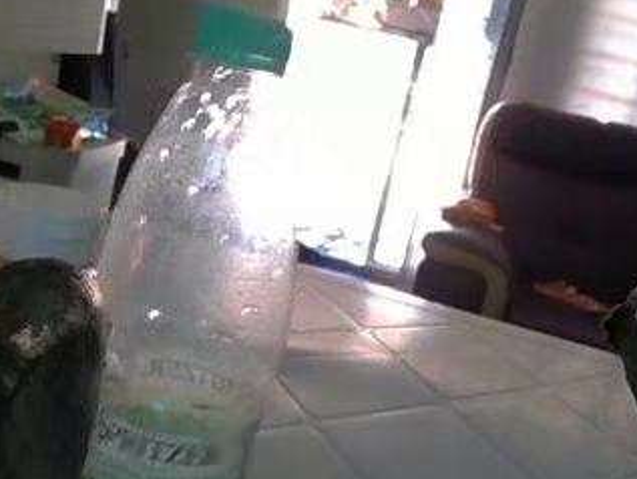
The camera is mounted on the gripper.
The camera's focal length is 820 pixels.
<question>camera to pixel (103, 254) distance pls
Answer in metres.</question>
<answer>0.258 m.</answer>
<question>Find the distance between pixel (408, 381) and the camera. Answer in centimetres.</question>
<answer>56.1 cm.</answer>
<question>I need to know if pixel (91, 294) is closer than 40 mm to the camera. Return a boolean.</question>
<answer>False</answer>
